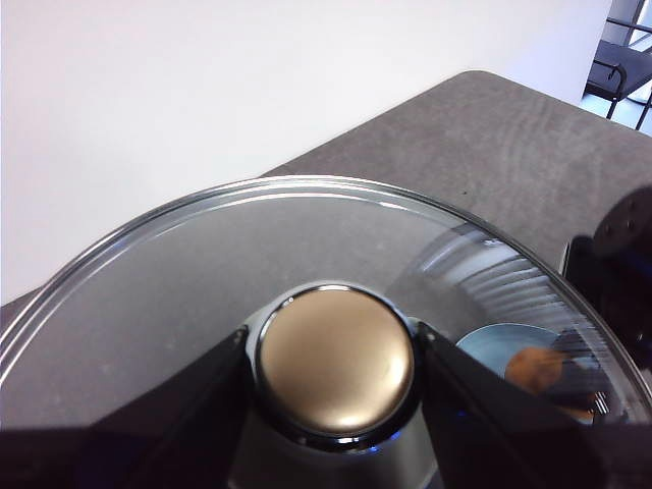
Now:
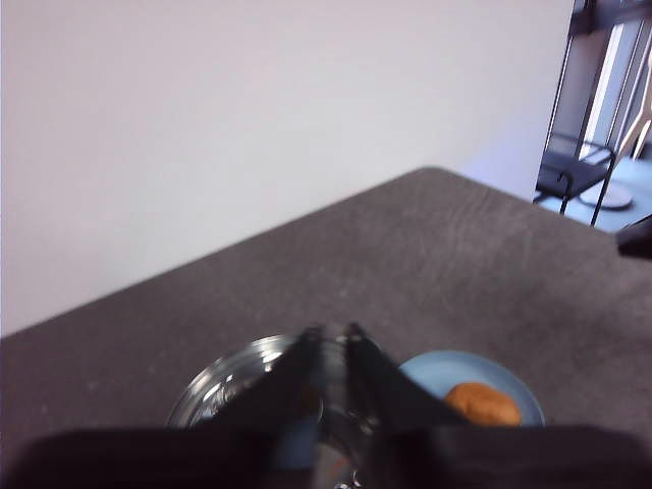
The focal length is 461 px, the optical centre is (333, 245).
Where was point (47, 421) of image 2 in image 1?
[60, 413]
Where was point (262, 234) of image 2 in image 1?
[281, 170]
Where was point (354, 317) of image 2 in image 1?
[395, 275]
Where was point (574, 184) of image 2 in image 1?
[626, 81]
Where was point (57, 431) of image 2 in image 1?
[73, 425]
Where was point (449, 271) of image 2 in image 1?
[505, 211]
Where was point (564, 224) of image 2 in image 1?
[640, 144]
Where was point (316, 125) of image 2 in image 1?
[339, 31]
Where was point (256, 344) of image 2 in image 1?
hidden
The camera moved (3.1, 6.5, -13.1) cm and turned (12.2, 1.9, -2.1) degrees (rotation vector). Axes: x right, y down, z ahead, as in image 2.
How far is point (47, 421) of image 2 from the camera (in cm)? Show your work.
Match in image 1: (60, 413)
Lens distortion: small
With the camera's turn undone = (60, 413) rotated by (-12.2, -1.9, 2.1) degrees = (-1, 529)
Parallax in y = 529 - 421 = 108 px
Pixels from centre = 529 - 245 = 284 px
Depth = (focal length · move down - pixels from centre · move ahead) / parallax = (461 · 6.5 - 284 · (-13.1)) / 108 = (2996.5 - (-3720.4)) / 108 = 6716.9 / 108 = 62.2 cm
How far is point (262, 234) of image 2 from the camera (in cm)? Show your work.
Match in image 1: (281, 170)
Lens distortion: small
With the camera's turn undone = (281, 170) rotated by (-12.2, -1.9, 2.1) degrees = (267, 267)
Parallax in y = 267 - 234 = 33 px
Pixels from centre = 267 - 245 = 22 px
Depth = (focal length · move down - pixels from centre · move ahead) / parallax = (461 · 6.5 - 22 · (-13.1)) / 33 = (2996.5 - (-288.2)) / 33 = 3284.7 / 33 = 99.5 cm
